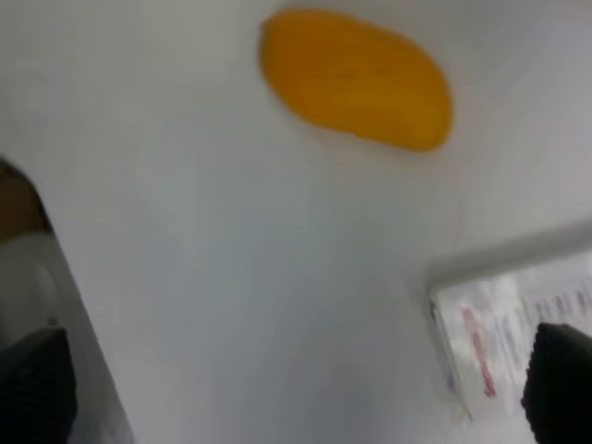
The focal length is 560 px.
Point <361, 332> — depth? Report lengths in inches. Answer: About 14 inches from the camera.
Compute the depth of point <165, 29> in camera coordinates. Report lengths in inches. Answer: It's 16 inches away.
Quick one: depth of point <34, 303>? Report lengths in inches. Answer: That's 16 inches.
